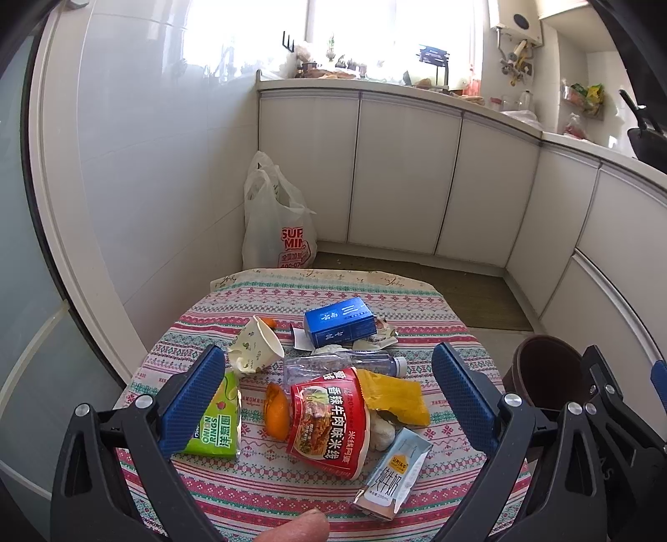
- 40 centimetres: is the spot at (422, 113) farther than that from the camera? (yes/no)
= yes
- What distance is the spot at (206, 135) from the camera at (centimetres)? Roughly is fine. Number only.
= 58
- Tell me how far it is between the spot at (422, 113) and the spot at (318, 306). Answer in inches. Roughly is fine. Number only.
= 32
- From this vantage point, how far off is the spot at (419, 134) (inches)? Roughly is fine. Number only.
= 32
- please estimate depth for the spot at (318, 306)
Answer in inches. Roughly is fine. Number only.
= 20
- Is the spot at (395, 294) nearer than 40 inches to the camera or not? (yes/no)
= yes
